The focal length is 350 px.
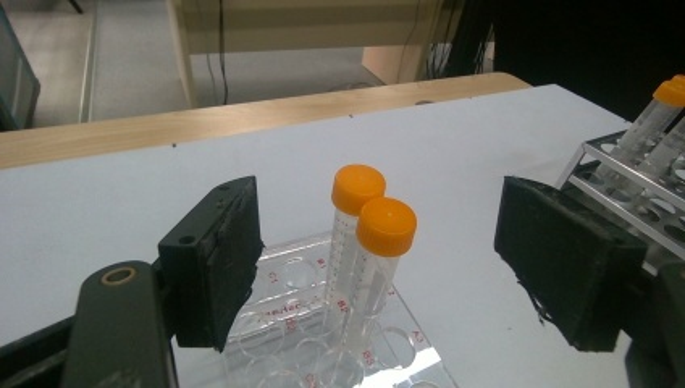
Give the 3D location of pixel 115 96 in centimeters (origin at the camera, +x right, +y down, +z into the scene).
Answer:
(-113.4, -49.1, 174.0)

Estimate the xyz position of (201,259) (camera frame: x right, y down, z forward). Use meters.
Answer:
(-0.027, 0.012, 0.066)

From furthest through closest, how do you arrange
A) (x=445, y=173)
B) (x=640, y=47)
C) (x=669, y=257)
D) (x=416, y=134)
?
(x=640, y=47) → (x=416, y=134) → (x=445, y=173) → (x=669, y=257)

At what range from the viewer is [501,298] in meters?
0.251

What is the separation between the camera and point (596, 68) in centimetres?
106.7

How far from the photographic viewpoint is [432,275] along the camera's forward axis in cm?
25.9

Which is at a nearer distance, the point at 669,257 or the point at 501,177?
the point at 669,257

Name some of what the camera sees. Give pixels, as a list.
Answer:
- clear plastic rack (309, 324)

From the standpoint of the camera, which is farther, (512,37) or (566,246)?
(512,37)

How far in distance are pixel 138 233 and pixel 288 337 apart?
17.4 centimetres

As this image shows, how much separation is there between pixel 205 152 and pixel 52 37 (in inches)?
105.17

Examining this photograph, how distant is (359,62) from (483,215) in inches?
90.30

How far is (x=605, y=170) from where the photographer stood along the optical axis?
0.302 m

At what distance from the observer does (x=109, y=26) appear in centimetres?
244.2

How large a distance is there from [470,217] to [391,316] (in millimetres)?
187

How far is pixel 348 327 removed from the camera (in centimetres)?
14.8

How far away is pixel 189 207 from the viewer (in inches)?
11.06

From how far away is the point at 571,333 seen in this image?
75mm
